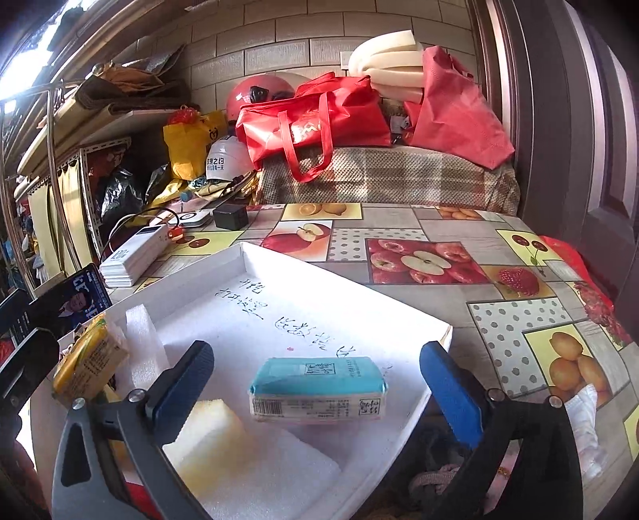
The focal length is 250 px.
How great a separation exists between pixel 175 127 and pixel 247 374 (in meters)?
0.811

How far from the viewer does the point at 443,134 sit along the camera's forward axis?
0.477 m

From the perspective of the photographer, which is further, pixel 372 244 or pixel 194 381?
pixel 372 244

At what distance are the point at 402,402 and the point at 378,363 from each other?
0.126 feet

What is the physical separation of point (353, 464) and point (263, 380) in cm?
7.5

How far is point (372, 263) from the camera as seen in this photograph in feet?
1.010

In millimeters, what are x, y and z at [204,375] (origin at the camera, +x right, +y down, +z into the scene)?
(-50, 46, 95)

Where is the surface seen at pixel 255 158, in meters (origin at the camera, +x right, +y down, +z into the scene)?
(-0.163, -0.302, 0.597)

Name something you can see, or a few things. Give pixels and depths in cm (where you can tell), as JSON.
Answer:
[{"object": "white power bank", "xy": [136, 252], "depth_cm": 30.1}, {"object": "tabletop", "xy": [499, 320], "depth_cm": 20.0}, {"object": "small black box", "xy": [231, 216], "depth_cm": 42.6}, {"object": "pale yellow sponge", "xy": [212, 432]}, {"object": "teal tissue pack", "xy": [318, 388], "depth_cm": 11.0}]

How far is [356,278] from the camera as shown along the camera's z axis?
0.283m

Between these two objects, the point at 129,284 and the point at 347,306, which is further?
the point at 129,284

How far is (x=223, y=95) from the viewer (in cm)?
78.0

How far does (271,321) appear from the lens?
223 mm

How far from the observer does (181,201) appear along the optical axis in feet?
2.410

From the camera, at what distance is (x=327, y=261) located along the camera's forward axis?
1.040ft

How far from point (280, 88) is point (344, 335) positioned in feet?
2.503

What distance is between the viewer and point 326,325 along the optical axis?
21.5 centimetres

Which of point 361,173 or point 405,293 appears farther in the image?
point 361,173
